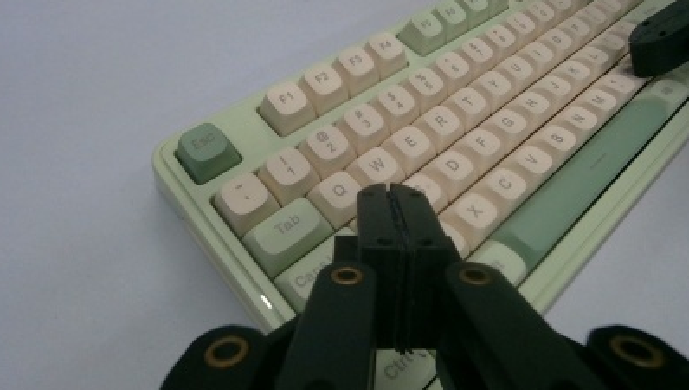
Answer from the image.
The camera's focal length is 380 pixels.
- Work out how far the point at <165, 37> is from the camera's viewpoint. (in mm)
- 235mm.
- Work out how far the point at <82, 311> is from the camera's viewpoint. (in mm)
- 142mm.
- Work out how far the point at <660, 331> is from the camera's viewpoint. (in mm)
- 144mm.
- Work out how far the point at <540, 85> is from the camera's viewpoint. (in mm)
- 178mm.
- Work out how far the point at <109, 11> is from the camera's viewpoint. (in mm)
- 248mm.
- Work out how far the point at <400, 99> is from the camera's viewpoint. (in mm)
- 161mm.
